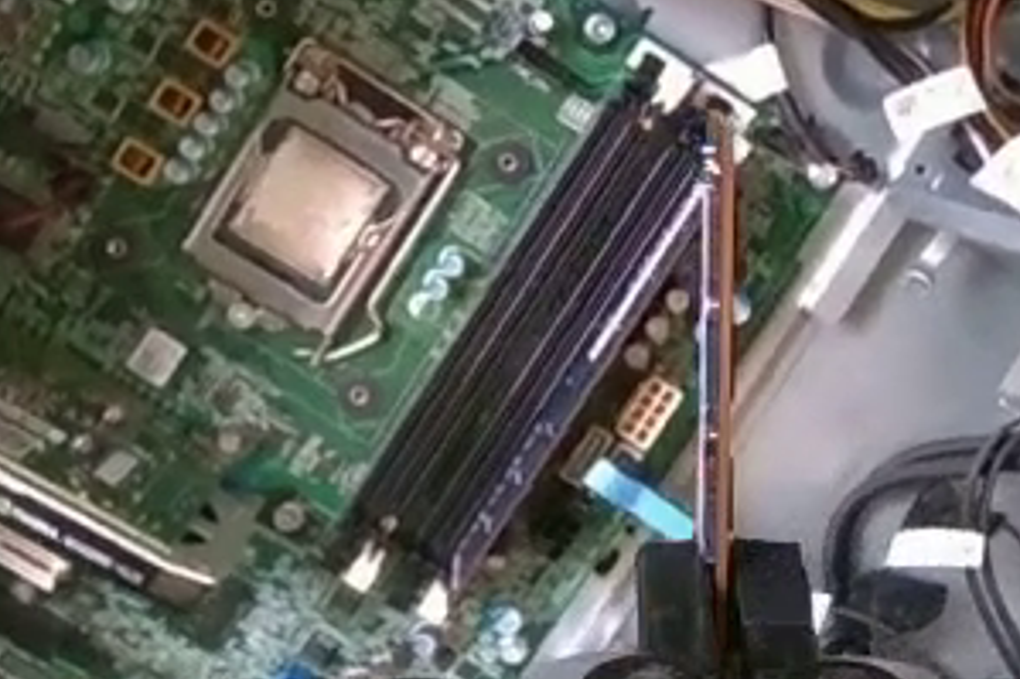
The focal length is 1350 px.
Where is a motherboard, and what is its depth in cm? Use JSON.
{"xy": [206, 339], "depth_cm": 36.2}
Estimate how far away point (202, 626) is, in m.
0.369
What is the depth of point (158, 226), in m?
0.358
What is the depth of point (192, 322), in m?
0.361
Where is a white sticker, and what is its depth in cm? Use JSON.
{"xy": [946, 93], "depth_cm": 34.3}
